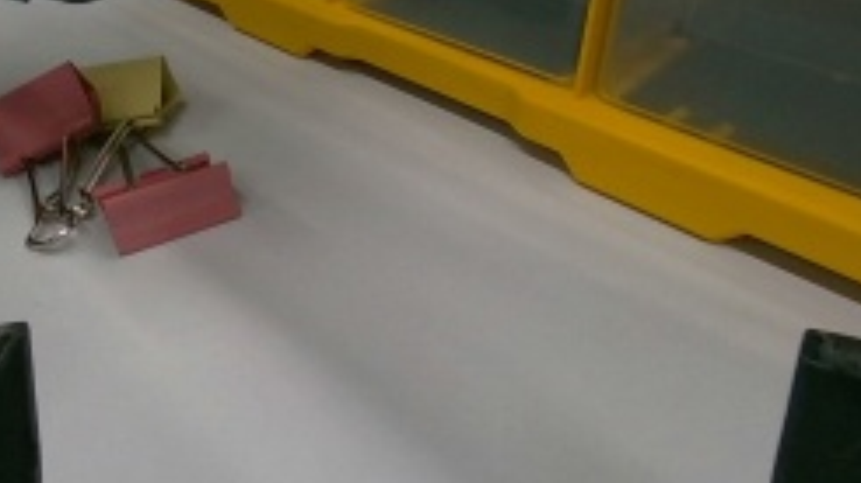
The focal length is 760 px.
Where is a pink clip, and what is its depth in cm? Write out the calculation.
Pixel: (47, 110)
Edge pixels: (22, 84), (57, 152)
Apparent span = √((57 − 22)² + (152 − 84)²) = 76 px
True span ≈ 2.8 cm
Distance from the camera = focal length × true span ÷ apparent span = 760 × 2.8 ÷ 76 = 28.0 cm
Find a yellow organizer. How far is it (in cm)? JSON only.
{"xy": [768, 36], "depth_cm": 20.4}
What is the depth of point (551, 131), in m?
0.257
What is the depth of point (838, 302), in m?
0.212
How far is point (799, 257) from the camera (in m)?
0.226
